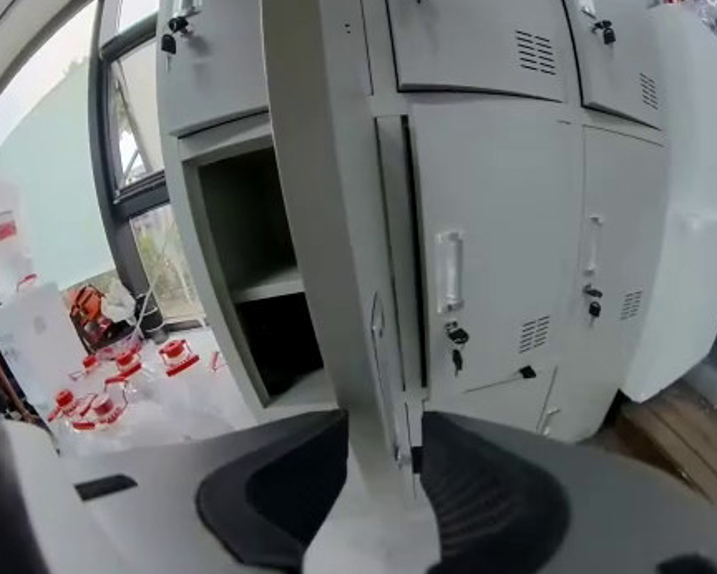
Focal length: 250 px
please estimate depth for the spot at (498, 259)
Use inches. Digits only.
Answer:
12.6
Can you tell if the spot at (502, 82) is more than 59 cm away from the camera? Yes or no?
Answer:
No.
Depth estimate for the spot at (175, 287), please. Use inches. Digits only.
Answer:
48.1
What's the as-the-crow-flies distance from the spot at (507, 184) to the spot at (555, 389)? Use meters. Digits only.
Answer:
0.472
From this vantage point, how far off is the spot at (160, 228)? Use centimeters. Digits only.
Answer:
110.2
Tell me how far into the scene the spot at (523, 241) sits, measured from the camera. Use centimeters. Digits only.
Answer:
31.4
